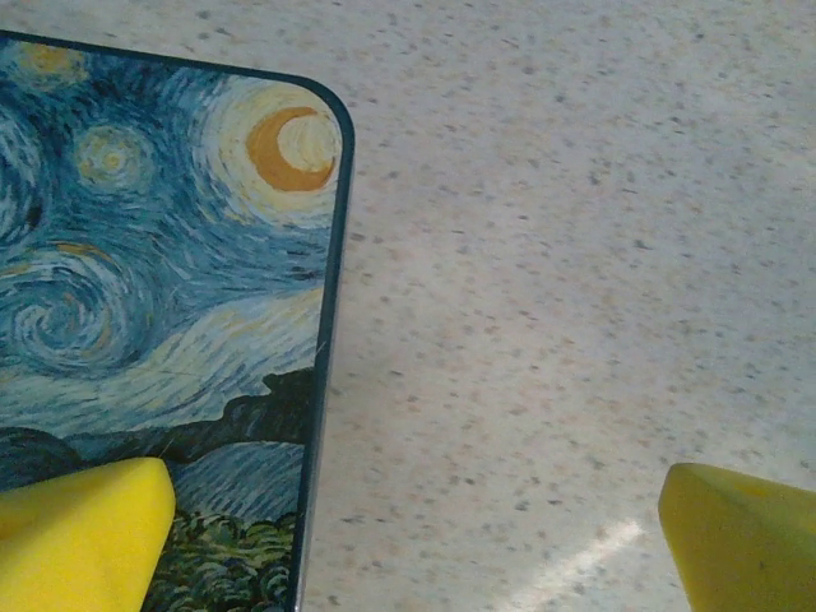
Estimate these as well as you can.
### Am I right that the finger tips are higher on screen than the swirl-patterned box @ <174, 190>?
No

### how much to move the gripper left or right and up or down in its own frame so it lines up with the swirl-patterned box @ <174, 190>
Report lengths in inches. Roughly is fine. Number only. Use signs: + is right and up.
(-2, 2)

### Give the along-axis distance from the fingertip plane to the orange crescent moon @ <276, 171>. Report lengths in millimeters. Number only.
40

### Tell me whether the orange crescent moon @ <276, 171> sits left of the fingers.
Yes

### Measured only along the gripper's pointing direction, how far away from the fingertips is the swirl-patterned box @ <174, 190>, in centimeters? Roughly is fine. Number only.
3

